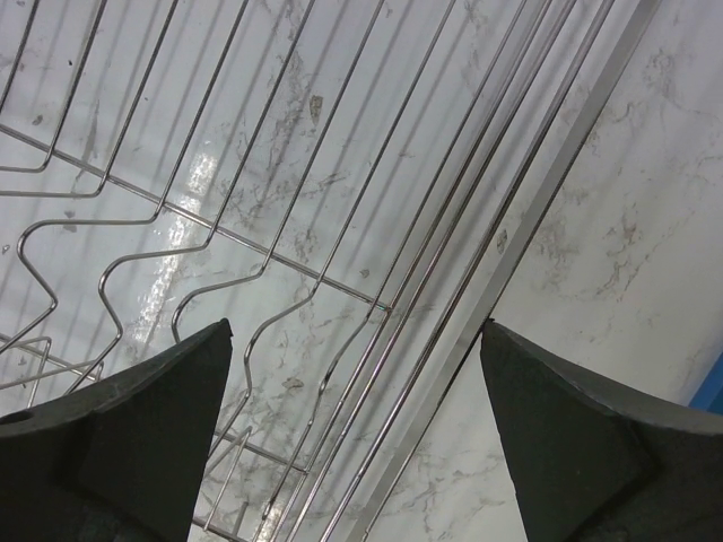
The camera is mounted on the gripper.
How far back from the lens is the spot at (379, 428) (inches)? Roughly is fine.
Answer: approx. 11in
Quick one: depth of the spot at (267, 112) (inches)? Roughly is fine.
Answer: approx. 10in
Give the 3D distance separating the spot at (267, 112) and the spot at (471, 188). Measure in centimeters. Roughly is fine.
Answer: approx. 12cm
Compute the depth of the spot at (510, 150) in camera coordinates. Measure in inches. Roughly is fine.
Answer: approx. 10in
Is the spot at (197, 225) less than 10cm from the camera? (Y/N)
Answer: N
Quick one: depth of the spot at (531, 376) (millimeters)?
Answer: approx. 105mm
